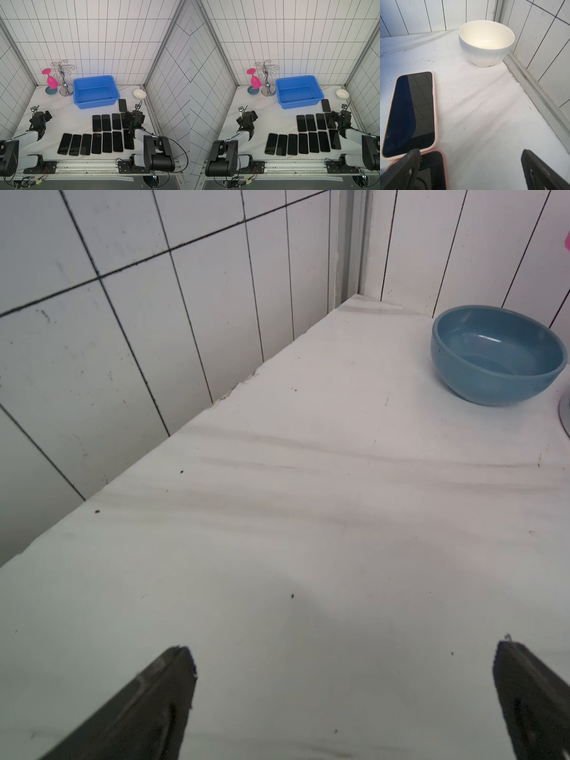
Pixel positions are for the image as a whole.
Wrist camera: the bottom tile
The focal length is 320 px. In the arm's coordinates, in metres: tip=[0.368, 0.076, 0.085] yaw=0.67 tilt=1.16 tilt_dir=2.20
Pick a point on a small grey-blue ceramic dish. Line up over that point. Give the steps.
Small grey-blue ceramic dish: pixel (499, 355)
Where the gripper would land: (318, 694)
Offset right in the picture ≈ 0.190 m
Offset up in the picture ≈ 0.292 m
Picture right, in the arm's axes = (cos(yaw), sin(yaw)) = (cos(0.67), sin(0.67)) = (0.784, 0.621)
Picture up, in the arm's axes = (-sin(yaw), cos(yaw)) = (-0.621, 0.784)
Move = offset right × picture right + offset up × picture up = 0.190 × (0.784, 0.621) + 0.292 × (-0.621, 0.784) = (-0.032, 0.347) m
Goal = tip + move = (0.368, 0.076) + (-0.032, 0.347) = (0.336, 0.423) m
Distance to move = √((-0.032)² + 0.347²) = 0.348 m
Lined up already (within 0.02 m)? 0.348 ≥ 0.02, so no
